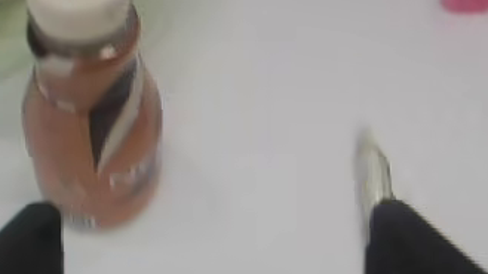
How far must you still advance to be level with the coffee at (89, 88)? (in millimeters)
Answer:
Around 127 millimeters
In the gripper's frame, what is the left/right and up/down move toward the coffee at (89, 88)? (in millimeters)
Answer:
Left 42 millimeters, then down 25 millimeters
